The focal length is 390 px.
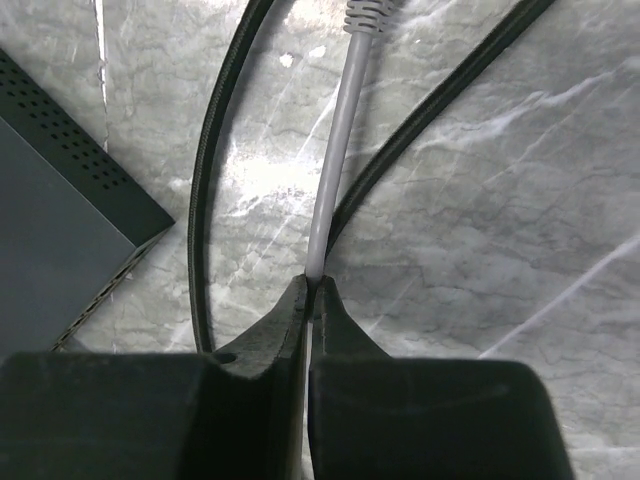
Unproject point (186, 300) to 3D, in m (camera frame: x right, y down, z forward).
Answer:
(-0.064, 0.029, 0.179)

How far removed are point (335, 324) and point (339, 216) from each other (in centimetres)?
5.4

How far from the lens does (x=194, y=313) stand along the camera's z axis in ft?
0.574

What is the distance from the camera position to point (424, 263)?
146mm

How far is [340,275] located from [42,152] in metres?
0.114

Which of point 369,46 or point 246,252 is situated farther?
point 246,252

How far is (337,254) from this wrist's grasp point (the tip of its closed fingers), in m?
0.015

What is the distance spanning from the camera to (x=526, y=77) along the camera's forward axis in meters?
0.115

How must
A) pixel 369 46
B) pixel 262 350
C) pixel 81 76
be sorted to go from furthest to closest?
pixel 81 76
pixel 369 46
pixel 262 350

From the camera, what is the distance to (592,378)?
0.149 meters

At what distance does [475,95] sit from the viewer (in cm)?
12.0

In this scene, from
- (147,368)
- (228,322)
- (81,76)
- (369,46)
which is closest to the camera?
(147,368)

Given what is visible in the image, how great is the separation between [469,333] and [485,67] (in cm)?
9.6

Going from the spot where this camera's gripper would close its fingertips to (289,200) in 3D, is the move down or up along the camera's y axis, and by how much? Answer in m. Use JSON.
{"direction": "up", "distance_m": 0.032}

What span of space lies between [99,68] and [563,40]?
154 mm

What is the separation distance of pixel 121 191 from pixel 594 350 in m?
0.188

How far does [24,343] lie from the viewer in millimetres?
178

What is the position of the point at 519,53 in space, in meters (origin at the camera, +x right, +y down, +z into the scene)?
(0.056, -0.053, 0.113)

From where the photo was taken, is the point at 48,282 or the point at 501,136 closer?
the point at 501,136

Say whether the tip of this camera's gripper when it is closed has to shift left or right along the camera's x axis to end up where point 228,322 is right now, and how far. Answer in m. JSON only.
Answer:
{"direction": "left", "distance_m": 0.040}

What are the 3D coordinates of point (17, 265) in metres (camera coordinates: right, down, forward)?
(-0.126, 0.011, 0.158)

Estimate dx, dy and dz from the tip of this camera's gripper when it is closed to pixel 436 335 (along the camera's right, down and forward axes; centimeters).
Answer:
(4.9, 2.1, 0.8)

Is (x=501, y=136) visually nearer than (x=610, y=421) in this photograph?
Yes

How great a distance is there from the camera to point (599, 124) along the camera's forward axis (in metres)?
0.115

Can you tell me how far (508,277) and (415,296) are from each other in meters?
0.034

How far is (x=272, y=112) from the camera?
0.445 feet

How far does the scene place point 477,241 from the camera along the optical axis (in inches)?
5.43
